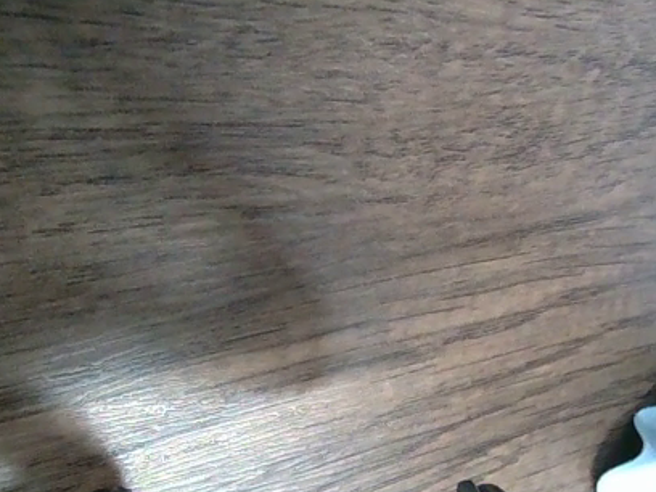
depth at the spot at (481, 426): 13 centimetres
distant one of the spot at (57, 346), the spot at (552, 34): The spot at (552, 34)
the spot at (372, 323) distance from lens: 11 centimetres
